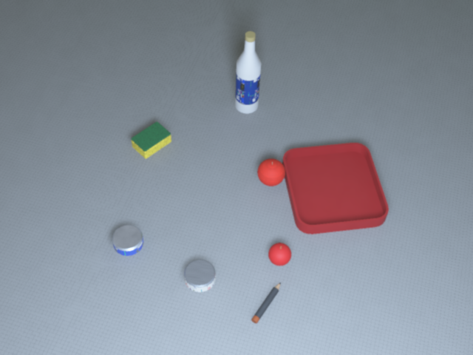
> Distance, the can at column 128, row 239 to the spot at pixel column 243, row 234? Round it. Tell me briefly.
They're about 1 ft apart.
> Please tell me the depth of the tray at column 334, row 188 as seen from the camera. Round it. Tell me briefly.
Looks like 7 ft.
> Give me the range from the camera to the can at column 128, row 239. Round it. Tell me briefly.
I'd estimate 6 ft.
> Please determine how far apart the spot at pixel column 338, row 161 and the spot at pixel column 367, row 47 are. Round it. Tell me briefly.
Somewhere around 2 ft.
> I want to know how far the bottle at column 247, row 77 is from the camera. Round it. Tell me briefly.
Approximately 7 ft.
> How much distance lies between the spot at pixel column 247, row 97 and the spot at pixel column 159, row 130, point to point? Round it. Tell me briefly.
approx 1 ft
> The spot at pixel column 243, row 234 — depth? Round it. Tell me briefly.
Around 6 ft.
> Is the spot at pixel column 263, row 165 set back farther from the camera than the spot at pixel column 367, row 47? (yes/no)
No
